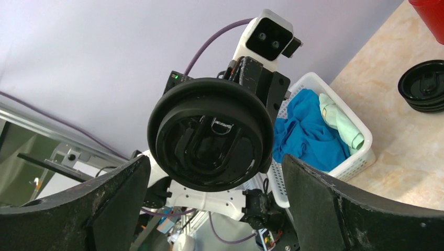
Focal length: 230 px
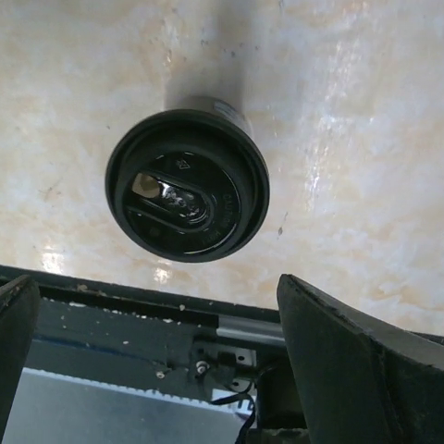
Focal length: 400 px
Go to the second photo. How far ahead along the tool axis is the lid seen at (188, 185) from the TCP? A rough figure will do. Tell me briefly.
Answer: Estimated 6 cm.
